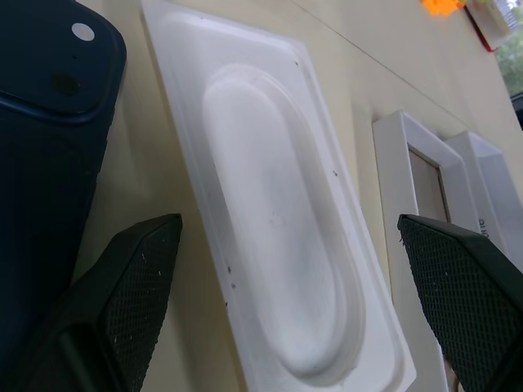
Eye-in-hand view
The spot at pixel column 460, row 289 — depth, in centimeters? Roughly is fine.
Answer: About 7 centimeters.
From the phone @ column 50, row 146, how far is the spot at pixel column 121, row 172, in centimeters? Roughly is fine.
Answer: About 2 centimeters.
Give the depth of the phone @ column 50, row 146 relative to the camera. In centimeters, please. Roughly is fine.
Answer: About 9 centimeters.
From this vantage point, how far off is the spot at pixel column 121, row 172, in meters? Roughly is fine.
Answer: About 0.10 meters.
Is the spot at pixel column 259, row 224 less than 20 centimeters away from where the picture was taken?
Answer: Yes.
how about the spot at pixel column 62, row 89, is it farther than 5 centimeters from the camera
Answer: Yes.
